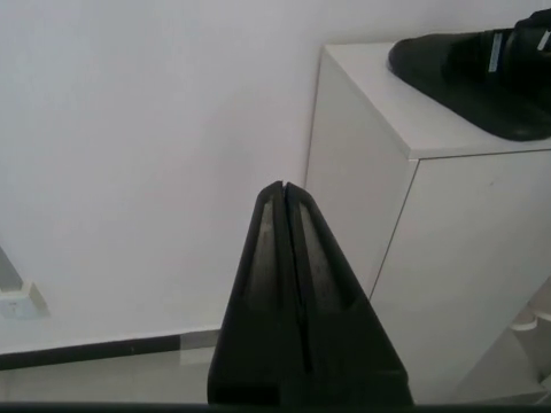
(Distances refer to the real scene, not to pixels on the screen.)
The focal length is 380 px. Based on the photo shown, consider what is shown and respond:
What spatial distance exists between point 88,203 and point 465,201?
1.796ft

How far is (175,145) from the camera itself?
57.0 centimetres

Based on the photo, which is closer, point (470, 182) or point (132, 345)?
point (470, 182)

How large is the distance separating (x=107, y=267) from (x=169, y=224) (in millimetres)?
168

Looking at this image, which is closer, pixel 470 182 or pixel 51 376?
pixel 470 182

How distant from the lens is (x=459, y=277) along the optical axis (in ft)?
1.518

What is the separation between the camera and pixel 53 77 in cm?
47.0

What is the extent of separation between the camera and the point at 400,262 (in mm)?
425

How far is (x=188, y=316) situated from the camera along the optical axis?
34.28 inches

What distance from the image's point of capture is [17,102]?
0.481 metres

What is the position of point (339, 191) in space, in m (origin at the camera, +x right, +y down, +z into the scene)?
(0.085, -0.021, 0.511)

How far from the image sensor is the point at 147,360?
919 mm

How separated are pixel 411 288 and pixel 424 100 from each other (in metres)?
0.220

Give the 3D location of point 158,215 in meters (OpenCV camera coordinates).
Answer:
(-0.206, 0.015, 0.653)

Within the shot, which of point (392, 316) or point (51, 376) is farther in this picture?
point (51, 376)

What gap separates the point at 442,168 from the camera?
13.50 inches

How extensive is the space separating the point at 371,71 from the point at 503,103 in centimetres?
14.6
